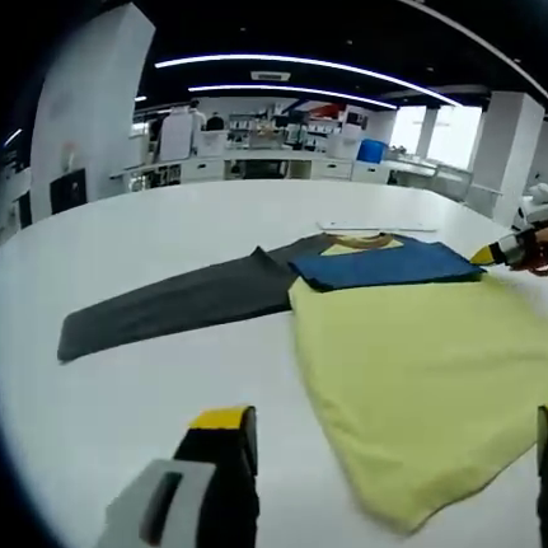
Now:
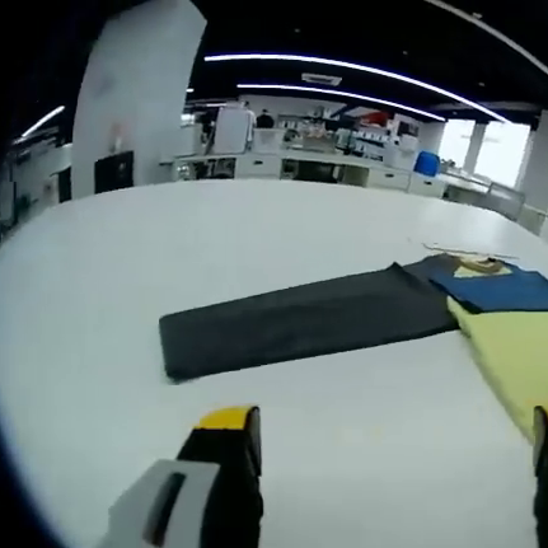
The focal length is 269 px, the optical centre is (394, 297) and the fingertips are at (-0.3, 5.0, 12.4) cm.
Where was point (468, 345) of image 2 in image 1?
[295, 325]
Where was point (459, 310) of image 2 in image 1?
[301, 289]
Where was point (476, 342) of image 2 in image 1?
[298, 322]
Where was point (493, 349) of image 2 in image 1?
[319, 329]
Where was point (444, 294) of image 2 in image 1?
[296, 274]
